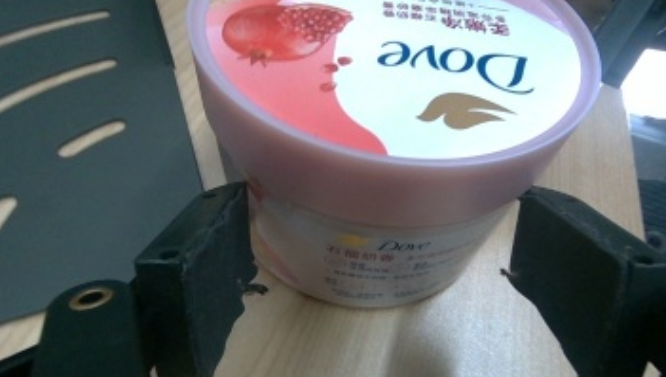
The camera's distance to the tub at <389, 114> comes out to 71 mm.
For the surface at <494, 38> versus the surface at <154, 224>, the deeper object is the surface at <154, 224>.
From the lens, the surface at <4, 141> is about 158 mm away.
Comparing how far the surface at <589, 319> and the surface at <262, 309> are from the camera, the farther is the surface at <262, 309>.
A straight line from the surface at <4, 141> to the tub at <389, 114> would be 159 mm long.
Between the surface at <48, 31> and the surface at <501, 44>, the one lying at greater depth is the surface at <48, 31>.
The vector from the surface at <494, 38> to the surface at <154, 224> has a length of 117 mm.
